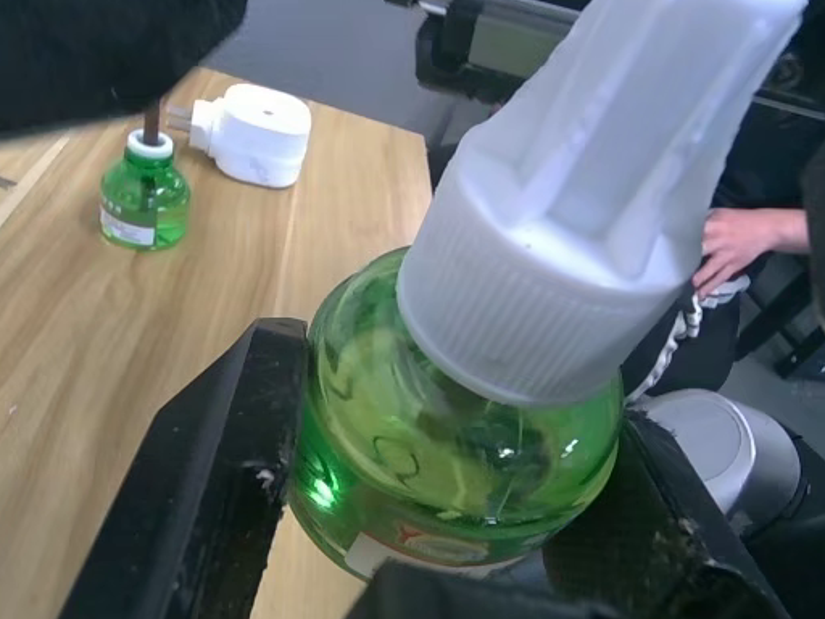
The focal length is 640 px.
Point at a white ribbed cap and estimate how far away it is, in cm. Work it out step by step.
Position in the image: (587, 207)
Endpoints: (496, 115), (706, 212)
Apparent size = sqrt((706 - 496)^2 + (212 - 115)^2) = 231 px
Actual size ≈ 2.3 cm
Depth = focal length * actual size / apparent size = 640 * 2.3 / 231 = 6.4 cm
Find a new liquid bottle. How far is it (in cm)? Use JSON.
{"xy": [461, 445], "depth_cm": 7.0}
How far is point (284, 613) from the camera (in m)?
0.240
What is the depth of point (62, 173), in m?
0.366
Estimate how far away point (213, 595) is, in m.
0.065
